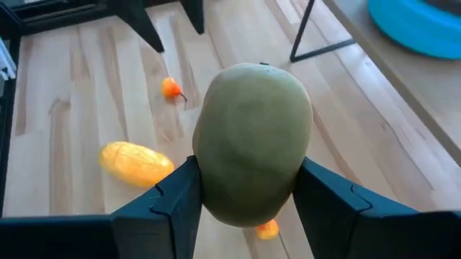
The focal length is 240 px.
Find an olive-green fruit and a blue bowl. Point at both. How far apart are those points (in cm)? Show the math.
Olive-green fruit: at (252, 133), depth ≈ 8.4 cm
Blue bowl: at (423, 27), depth ≈ 21.2 cm
Offset in the image plane ≈ 19.3 cm
Depth offset = 21.2 − 8.4 = 12.8 cm
Distance = √(offset in the image plane² + depth offset²) = √(19.3² + 12.8²) = 23.2 cm
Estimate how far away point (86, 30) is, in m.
0.49
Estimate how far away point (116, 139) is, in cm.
37.6
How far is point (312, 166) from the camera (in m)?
0.09
